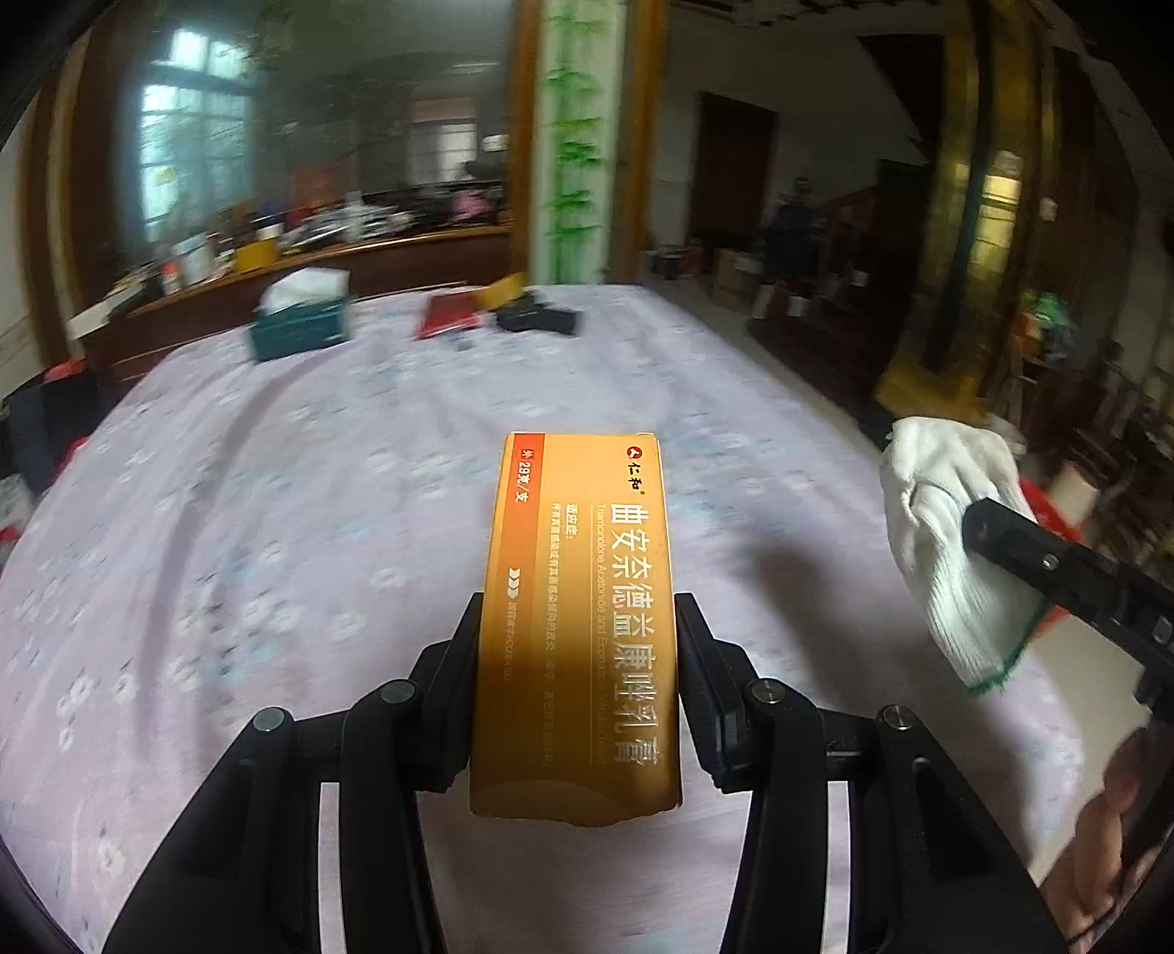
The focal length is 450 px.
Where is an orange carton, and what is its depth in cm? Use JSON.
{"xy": [577, 657], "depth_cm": 9.4}
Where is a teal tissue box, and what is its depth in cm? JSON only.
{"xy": [295, 329], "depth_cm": 46.6}
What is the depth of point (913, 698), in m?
0.174
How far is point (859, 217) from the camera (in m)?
2.304
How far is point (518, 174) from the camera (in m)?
0.748
